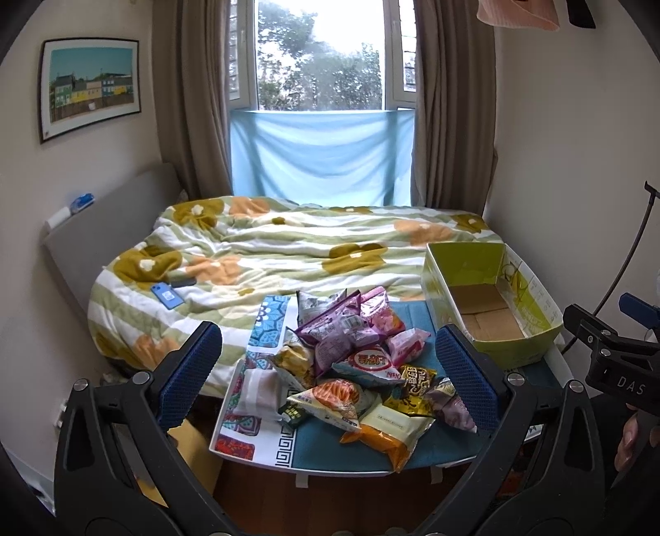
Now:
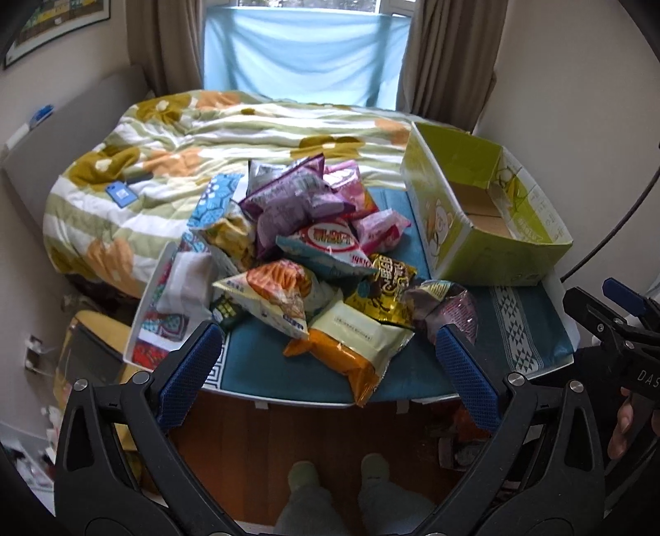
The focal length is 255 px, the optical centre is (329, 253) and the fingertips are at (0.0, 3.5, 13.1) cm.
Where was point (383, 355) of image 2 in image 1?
[412, 437]
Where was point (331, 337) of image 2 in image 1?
[375, 428]
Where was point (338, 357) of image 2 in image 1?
[380, 441]
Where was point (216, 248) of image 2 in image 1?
[283, 369]
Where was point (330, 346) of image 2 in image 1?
[374, 434]
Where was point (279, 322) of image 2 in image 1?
[338, 422]
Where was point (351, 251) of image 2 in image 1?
[386, 369]
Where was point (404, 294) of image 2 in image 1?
[426, 394]
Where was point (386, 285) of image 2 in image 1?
[413, 388]
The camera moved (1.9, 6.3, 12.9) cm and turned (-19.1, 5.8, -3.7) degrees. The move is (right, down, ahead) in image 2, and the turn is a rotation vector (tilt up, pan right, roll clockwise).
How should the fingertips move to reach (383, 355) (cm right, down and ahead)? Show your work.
In image 1: (412, 437)
Lens distortion: too large to triangulate
Estimated depth ≈ 26.3 cm
Right of the camera ≈ 6.0 cm
Down from the camera ≈ 11.3 cm
Offset = (right, down, depth) - fingertips = (6.0, 11.3, 26.3) - (0.0, 3.5, 13.1) = (6.0, 7.8, 13.2) cm
Between the fingers? no
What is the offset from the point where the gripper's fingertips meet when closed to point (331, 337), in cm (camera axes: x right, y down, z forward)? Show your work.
In image 1: (375, 428)
Lens distortion: too large to triangulate
Estimated depth ≈ 26.7 cm
Right of the camera ≈ 0.2 cm
Down from the camera ≈ 9.1 cm
Offset = (right, down, depth) - fingertips = (0.2, 9.1, 26.7) - (0.0, 3.5, 13.1) = (0.2, 5.6, 13.6) cm
Between the fingers? no
